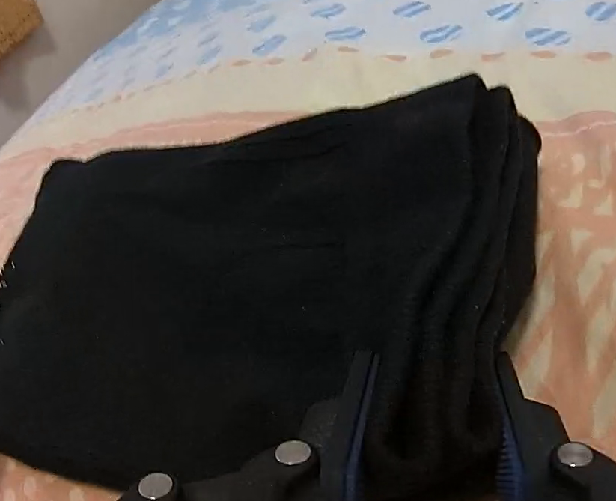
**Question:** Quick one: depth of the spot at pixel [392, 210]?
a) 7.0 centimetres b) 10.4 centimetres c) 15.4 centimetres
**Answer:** c) 15.4 centimetres

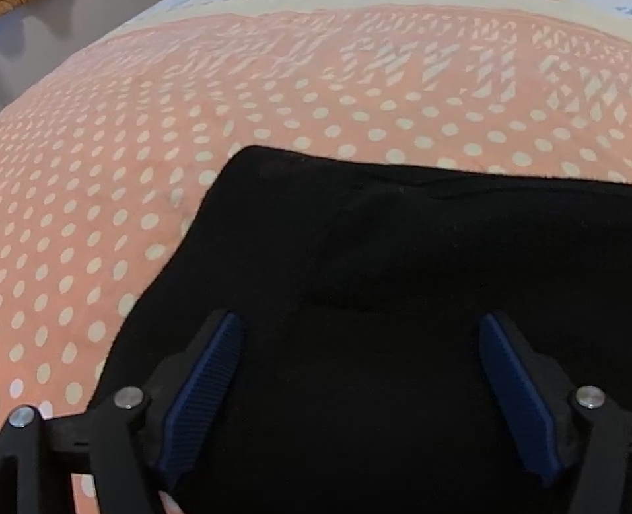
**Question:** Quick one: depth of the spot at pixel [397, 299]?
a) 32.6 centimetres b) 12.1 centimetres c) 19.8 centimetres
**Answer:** b) 12.1 centimetres

